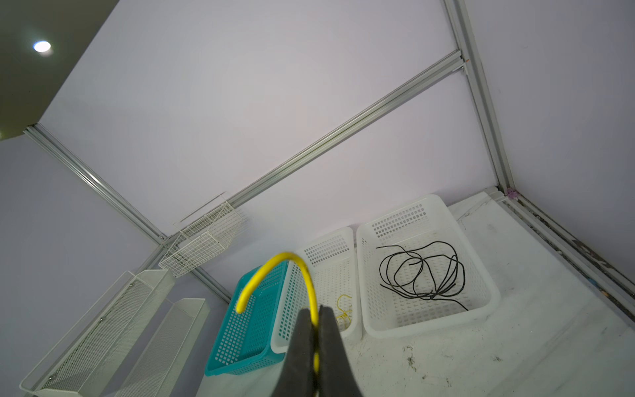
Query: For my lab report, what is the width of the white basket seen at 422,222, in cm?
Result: 26.6
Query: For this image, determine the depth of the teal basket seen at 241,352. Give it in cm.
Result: 78.1
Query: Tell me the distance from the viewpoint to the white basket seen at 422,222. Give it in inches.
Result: 27.3
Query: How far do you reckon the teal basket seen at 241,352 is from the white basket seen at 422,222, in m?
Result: 0.738
